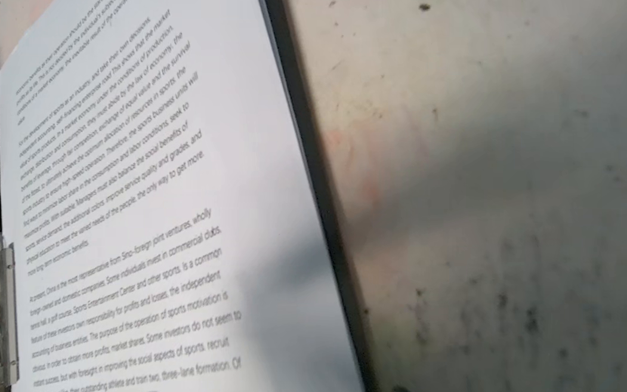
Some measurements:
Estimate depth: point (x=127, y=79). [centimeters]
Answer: ~16.3 centimeters
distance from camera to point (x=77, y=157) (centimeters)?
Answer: ~18.0 centimeters
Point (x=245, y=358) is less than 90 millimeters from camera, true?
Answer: No
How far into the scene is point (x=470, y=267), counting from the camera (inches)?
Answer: ~3.7 inches
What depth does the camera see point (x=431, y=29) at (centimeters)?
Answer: ~10.2 centimeters
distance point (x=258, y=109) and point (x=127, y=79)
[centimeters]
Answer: ~7.7 centimeters
